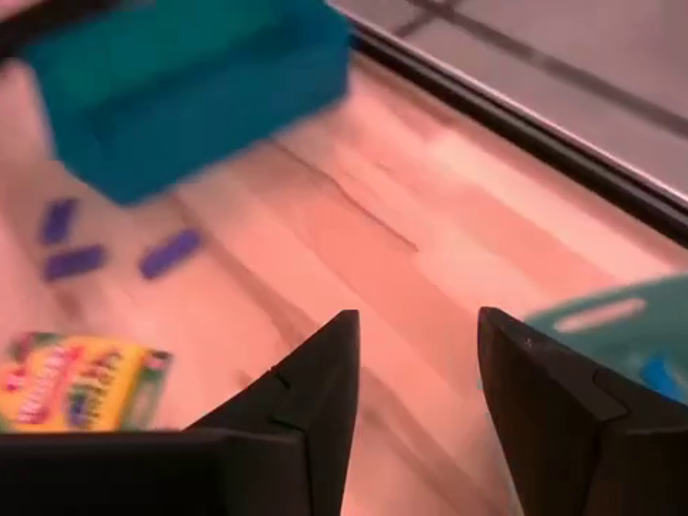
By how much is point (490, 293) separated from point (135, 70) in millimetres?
423

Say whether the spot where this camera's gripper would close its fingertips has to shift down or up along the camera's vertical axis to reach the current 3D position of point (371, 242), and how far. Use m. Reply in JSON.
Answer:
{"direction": "up", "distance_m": 0.029}

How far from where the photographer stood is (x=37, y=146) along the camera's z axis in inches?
18.64

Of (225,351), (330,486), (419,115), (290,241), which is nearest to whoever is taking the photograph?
(330,486)

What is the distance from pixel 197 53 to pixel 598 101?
4.525 ft

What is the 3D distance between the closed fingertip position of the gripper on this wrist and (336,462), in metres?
0.040

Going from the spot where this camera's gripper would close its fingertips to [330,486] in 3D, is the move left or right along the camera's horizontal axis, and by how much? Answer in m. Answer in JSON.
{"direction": "left", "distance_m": 0.022}

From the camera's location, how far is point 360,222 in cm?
36.1

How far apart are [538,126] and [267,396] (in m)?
0.360

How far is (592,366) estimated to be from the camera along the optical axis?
0.073 meters

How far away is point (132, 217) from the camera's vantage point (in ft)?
1.326

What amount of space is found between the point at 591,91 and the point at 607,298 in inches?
60.53

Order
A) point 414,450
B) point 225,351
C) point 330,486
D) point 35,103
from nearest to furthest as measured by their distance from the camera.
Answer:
1. point 330,486
2. point 414,450
3. point 225,351
4. point 35,103

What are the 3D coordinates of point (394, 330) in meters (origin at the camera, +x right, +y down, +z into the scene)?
(0.034, 0.048, 0.310)

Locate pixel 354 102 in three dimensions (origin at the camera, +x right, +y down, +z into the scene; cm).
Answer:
(1.1, -14.4, 43.3)

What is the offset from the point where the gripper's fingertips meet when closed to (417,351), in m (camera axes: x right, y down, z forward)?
(0.028, 0.042, 0.191)

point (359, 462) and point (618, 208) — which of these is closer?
point (359, 462)

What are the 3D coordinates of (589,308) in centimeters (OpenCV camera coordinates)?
(12.1, 2.5, 22.0)

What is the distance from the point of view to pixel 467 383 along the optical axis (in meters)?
0.283

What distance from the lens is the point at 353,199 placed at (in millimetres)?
373

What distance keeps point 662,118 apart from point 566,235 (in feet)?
4.559

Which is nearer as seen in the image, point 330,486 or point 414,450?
point 330,486

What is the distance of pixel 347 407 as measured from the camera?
0.087m

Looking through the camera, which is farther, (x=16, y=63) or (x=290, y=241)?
(x=16, y=63)

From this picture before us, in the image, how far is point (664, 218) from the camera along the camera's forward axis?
1.006ft

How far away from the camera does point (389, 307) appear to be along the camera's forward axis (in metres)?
0.319

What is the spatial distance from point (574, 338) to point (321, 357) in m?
0.202
